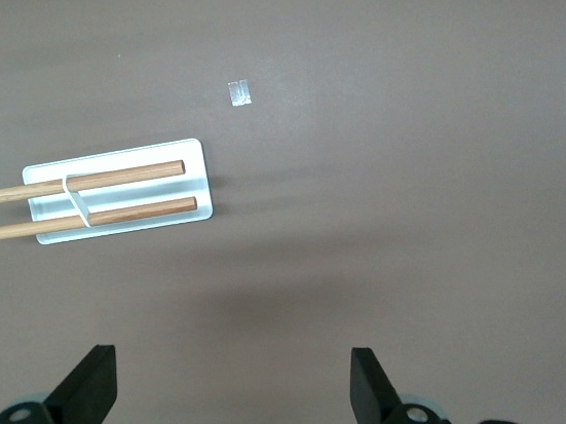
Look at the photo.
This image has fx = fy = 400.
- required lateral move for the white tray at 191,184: left
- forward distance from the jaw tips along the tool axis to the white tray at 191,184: 36.1 centimetres
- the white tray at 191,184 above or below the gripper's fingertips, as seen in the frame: above
